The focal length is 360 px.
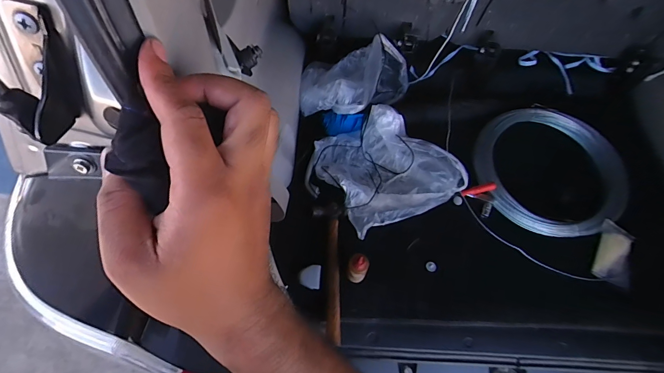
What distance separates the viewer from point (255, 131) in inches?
7.23

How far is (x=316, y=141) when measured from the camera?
0.956 m

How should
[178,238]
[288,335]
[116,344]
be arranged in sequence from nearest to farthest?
[178,238] < [288,335] < [116,344]

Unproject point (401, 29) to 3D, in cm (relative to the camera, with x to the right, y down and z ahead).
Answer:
(21.9, -49.6, 113.1)

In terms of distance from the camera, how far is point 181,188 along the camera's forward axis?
0.165 meters

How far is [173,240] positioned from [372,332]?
0.768m

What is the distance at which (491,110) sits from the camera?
3.441ft

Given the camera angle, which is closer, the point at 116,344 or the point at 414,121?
the point at 116,344

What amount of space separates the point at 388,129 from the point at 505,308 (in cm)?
56.7

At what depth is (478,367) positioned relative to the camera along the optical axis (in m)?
0.924

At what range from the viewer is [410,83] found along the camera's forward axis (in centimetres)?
118.8

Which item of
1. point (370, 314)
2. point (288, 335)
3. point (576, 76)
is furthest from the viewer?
point (576, 76)

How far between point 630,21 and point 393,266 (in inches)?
37.32

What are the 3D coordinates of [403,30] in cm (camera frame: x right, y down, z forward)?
(22.5, -49.2, 113.2)

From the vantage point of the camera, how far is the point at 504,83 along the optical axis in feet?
4.313

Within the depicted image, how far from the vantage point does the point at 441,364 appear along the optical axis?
3.219 ft

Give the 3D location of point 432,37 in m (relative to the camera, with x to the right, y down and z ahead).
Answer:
(0.332, -0.495, 1.190)

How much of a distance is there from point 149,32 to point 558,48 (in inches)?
57.56

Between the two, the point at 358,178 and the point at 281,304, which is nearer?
the point at 281,304

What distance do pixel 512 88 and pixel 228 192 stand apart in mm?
1388

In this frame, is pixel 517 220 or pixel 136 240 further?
pixel 517 220

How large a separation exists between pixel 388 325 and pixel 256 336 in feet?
2.270

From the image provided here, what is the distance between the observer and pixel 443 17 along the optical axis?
1121 mm
